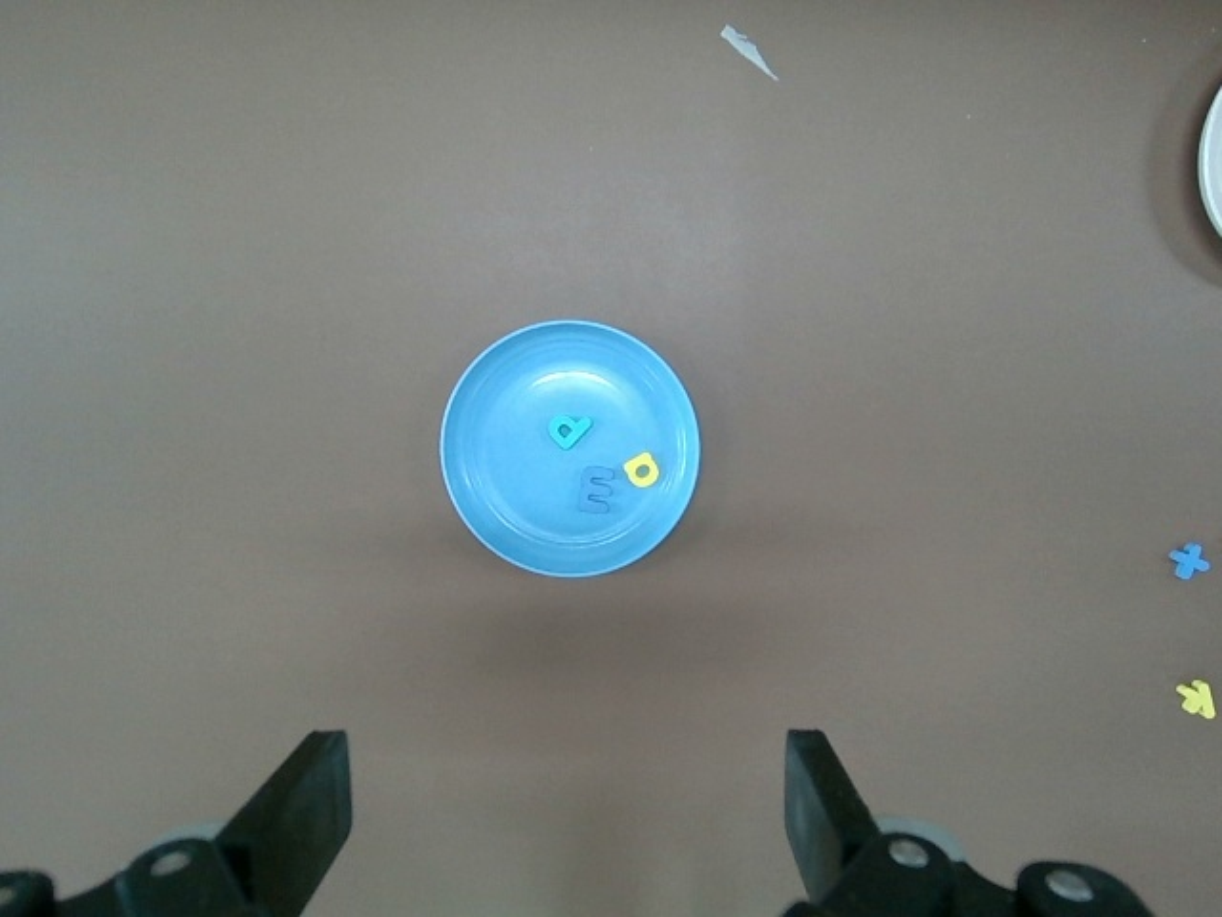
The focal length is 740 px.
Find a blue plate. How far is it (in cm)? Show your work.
Position in the image: (569, 434)
Opposite edges: (478, 357), (661, 540)
Span in pixels = √((661 - 478)² + (540 - 357)²) = 259 px
Physical span ≈ 19.7 cm
Depth = focal length · physical span / span in pixels = 740 · 19.7 / 259 = 56.3 cm
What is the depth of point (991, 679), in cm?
61.9
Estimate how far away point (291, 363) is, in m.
0.579
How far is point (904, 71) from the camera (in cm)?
54.9
